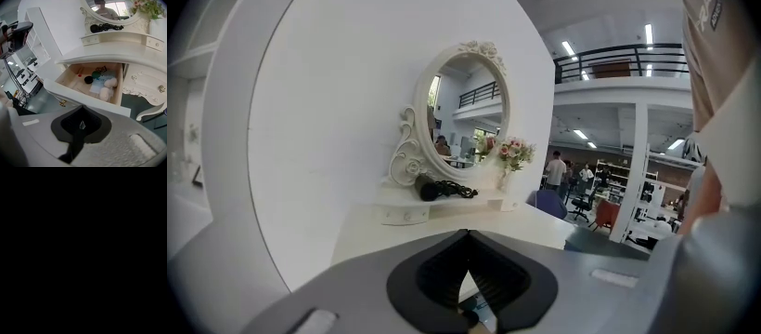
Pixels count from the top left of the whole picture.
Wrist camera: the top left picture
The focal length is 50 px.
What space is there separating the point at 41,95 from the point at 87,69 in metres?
2.078

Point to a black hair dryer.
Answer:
(94, 28)

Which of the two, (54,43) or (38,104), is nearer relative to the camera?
(54,43)

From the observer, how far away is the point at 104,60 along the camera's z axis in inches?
6.57

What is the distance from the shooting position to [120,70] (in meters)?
0.172

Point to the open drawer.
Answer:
[76,94]

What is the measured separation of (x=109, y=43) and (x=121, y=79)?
1.039 feet

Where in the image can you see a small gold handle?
(63, 103)

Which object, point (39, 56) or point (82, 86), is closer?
point (82, 86)

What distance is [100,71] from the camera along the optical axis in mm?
299

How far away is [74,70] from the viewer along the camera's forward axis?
35.1 centimetres

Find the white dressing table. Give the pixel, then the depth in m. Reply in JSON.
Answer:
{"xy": [118, 49], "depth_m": 0.167}

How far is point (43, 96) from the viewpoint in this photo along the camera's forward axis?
1441 millimetres

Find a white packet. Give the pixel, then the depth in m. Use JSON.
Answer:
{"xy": [101, 81], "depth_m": 0.249}

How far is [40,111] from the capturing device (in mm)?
1111

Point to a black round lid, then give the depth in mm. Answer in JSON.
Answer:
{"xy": [88, 79], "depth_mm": 277}

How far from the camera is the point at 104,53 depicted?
163mm

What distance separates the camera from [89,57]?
18.8cm

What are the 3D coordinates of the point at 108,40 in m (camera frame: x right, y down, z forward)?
(0.230, -0.386, 0.336)

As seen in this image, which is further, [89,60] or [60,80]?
[60,80]

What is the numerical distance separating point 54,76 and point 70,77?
2.353 ft

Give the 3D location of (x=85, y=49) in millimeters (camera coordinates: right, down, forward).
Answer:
(15, -231, 294)

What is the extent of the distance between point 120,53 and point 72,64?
28.6 centimetres
